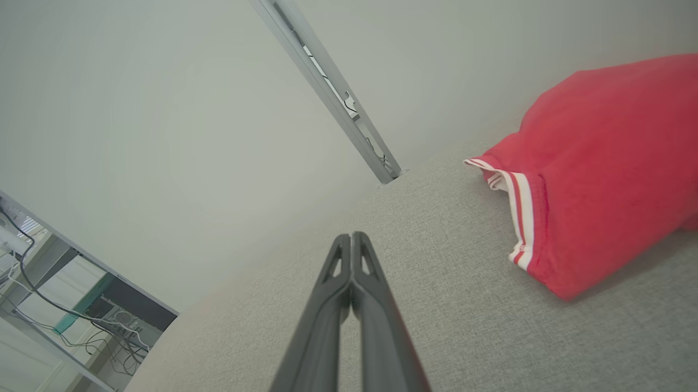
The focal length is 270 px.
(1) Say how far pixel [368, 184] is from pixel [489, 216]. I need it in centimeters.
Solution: Roughly 53.8 centimeters in a straight line.
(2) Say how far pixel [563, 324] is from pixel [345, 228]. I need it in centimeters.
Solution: Roughly 30.4 centimeters in a straight line.
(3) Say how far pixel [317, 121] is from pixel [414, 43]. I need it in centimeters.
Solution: Roughly 28.7 centimeters in a straight line.
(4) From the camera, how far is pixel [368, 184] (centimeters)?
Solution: Its depth is about 78.9 centimeters.
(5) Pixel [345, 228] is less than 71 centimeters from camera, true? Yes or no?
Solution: Yes.
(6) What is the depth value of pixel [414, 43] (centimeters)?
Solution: The depth is 59.9 centimeters.
